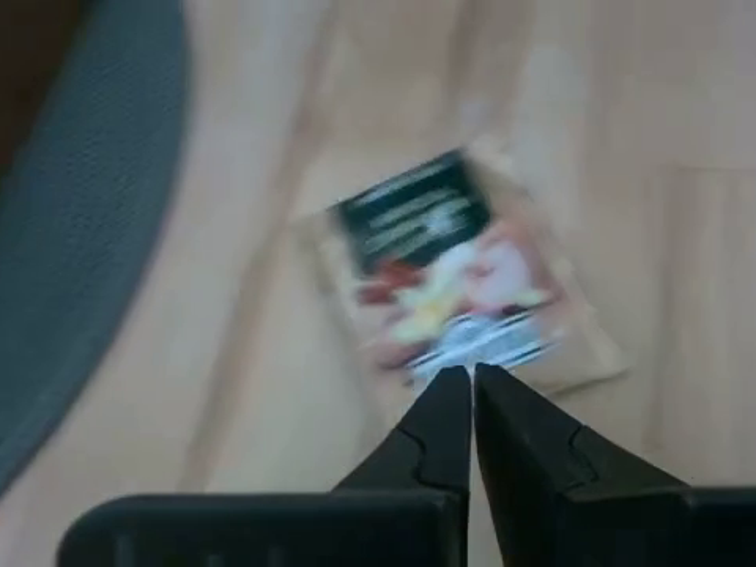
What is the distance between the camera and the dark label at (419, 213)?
Roughly 14.7 centimetres
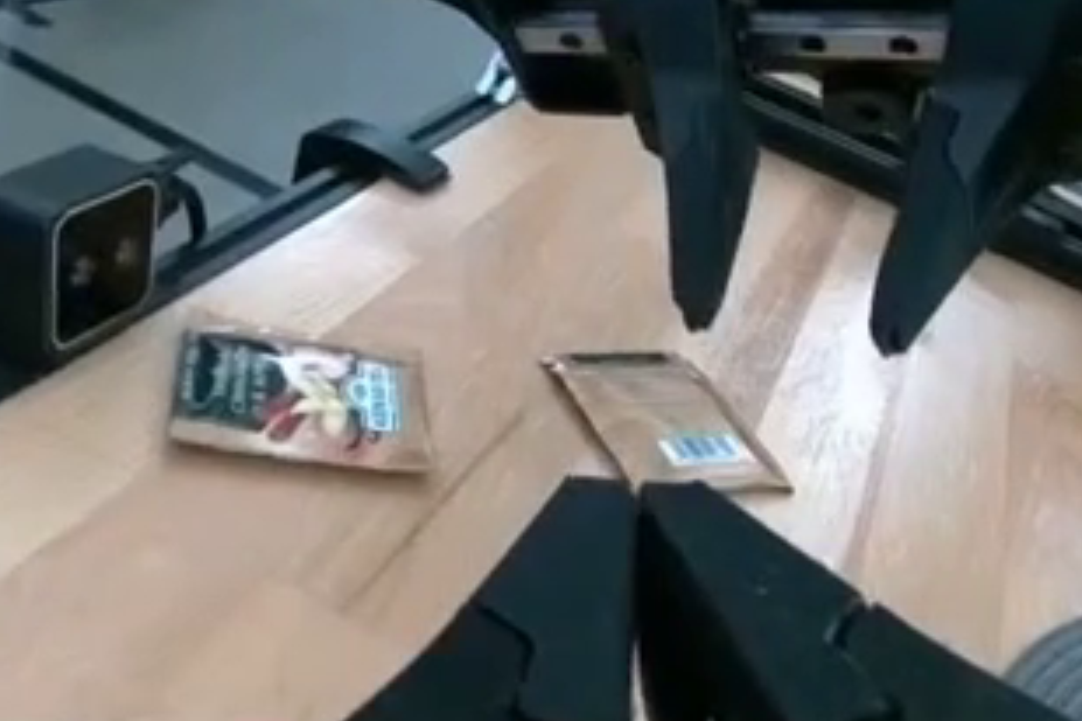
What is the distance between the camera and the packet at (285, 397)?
Roughly 33.9 centimetres
